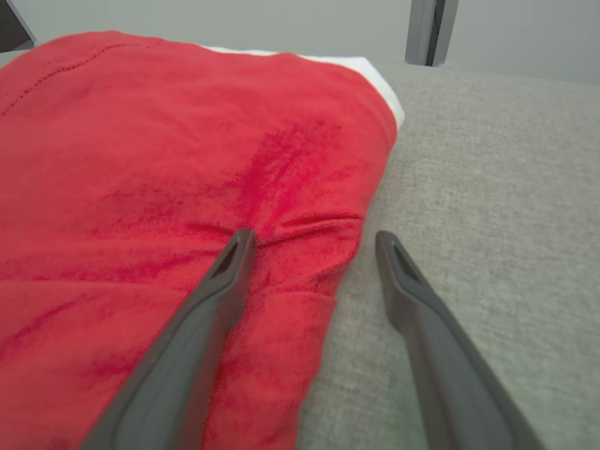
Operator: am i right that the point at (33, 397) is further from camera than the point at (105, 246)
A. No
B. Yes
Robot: A
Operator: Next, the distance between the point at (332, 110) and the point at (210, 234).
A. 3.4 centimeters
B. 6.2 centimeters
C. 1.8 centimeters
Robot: B
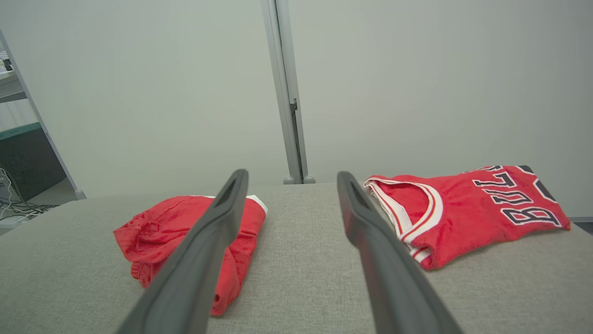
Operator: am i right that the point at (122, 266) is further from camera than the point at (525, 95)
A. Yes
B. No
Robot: B
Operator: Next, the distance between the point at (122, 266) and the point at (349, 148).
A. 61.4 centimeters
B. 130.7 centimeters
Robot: A
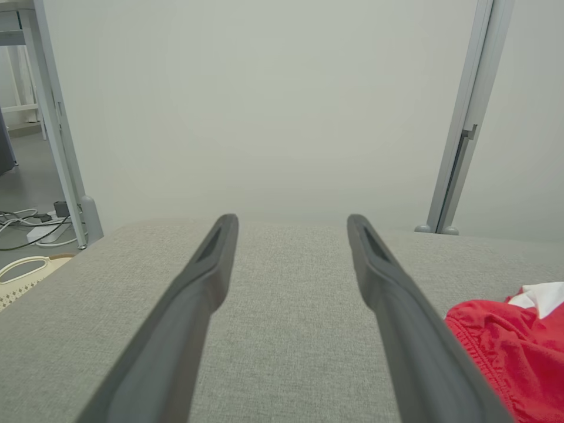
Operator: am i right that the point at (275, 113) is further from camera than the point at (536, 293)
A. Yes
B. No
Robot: A
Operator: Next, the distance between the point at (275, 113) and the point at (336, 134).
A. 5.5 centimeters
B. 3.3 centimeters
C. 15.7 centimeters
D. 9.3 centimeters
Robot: C
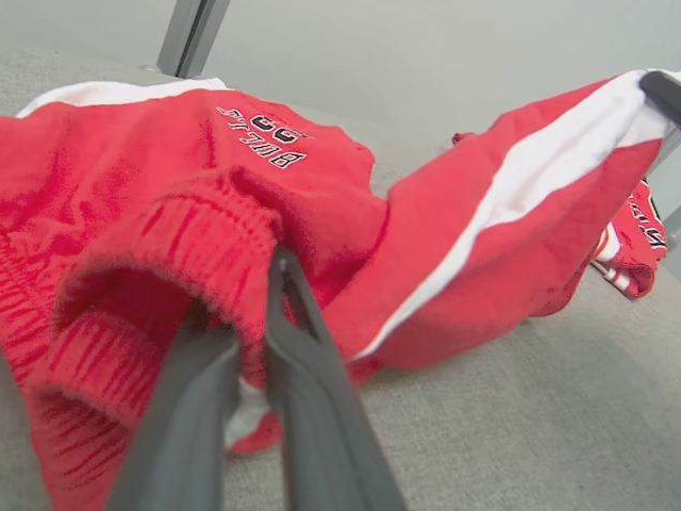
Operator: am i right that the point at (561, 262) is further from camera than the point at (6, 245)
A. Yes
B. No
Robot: A
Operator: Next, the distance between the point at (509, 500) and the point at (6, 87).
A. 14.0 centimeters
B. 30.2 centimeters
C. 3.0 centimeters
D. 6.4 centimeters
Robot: B
